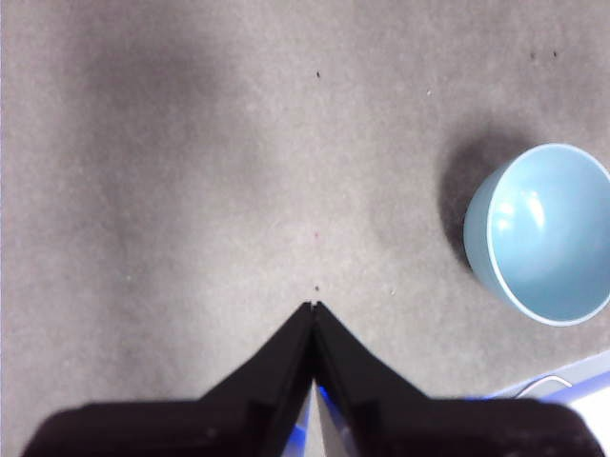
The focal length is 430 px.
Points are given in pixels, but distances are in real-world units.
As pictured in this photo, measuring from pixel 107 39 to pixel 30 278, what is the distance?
149 millimetres

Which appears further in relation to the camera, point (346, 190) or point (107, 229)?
point (346, 190)

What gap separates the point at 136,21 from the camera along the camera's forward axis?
0.886ft

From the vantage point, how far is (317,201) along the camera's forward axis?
11.79 inches

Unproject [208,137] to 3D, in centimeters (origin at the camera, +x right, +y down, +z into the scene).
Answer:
(-6.7, -5.9, 28.0)

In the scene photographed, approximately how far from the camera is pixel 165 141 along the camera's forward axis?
272 millimetres

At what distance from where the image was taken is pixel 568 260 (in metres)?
0.332

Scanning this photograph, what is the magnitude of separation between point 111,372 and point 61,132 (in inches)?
5.67

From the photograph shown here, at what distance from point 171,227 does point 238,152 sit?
0.212ft

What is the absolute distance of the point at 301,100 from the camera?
30.0 cm

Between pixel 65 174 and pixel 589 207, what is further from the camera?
pixel 589 207

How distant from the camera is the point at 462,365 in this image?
32.8 cm

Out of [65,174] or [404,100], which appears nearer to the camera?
[65,174]

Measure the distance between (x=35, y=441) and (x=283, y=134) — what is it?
0.258 metres

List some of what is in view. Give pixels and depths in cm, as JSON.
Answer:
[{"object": "bowl", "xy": [543, 233], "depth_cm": 34.3}]

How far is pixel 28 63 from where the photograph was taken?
251 mm

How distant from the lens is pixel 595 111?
380 millimetres

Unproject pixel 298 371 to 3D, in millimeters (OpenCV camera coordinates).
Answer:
(-3, 31, 95)
